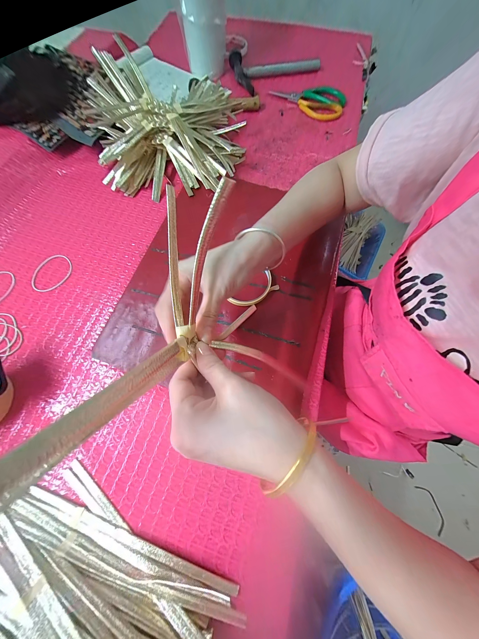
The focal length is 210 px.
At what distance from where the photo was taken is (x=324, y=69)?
0.52 metres

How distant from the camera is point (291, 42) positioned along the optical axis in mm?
504

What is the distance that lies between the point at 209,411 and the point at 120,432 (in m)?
0.24

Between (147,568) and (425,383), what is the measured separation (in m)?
0.35

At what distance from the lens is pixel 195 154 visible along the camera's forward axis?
37.4cm

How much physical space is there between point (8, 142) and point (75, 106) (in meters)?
0.16

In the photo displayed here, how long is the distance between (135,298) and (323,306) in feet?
0.96

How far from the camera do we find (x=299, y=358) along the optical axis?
30.5 centimetres

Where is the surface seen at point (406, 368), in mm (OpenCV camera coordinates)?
(171, 51, 213)

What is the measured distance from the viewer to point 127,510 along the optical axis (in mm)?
259

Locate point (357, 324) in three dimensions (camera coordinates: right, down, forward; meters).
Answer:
(0.203, 0.009, 0.358)

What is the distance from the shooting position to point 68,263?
374 millimetres

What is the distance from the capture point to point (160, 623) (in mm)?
209

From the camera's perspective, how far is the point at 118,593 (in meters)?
0.22

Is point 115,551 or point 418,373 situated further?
point 115,551

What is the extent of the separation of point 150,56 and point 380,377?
35.06 inches

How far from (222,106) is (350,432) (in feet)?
2.17

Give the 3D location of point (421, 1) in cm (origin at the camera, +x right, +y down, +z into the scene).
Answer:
(71.0, -123.7, 80.6)

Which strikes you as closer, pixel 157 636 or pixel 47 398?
pixel 157 636

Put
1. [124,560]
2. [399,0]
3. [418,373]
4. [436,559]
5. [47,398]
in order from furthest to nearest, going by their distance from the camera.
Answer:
[399,0] > [47,398] > [124,560] > [418,373] > [436,559]

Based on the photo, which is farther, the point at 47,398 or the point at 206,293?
the point at 47,398

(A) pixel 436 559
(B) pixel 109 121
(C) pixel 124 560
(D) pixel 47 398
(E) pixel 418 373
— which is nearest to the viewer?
(A) pixel 436 559

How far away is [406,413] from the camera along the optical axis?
254 mm
